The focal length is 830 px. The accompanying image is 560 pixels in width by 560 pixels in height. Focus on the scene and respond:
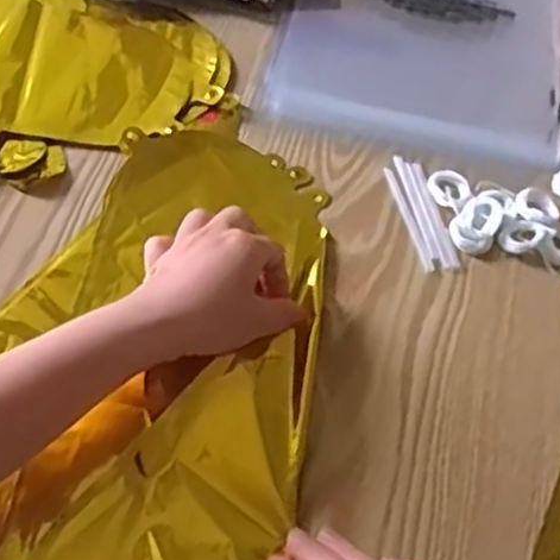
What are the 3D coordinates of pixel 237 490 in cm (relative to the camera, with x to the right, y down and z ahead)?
(-2.3, 11.2, 43.6)

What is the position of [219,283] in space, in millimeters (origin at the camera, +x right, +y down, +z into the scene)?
(-32, 2, 429)

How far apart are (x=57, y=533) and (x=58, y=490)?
0.03 m

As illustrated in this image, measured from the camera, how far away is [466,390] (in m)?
0.49

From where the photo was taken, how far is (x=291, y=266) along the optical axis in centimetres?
51.4

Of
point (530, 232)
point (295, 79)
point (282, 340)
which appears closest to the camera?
point (282, 340)

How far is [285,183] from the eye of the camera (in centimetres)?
55.0

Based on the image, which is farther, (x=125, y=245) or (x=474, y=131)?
(x=474, y=131)

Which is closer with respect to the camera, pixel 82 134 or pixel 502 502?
pixel 502 502

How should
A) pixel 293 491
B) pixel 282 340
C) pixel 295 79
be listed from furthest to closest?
1. pixel 295 79
2. pixel 282 340
3. pixel 293 491

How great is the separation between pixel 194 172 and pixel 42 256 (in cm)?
11.5

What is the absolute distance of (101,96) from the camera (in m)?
0.56

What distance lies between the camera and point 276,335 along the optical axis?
48.9cm

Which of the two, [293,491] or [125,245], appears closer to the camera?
[293,491]

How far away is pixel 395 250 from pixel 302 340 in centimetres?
9.1

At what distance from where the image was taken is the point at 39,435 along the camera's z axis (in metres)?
0.39

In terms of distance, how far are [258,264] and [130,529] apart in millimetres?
158

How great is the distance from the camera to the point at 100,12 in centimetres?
61.1

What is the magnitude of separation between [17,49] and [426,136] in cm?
29.3

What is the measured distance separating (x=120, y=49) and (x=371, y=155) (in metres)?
0.19

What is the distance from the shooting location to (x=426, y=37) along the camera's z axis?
2.077 ft

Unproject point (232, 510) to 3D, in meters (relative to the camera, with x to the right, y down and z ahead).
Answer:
(-0.025, 0.122, 0.432)

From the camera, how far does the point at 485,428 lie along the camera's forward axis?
47.9 centimetres
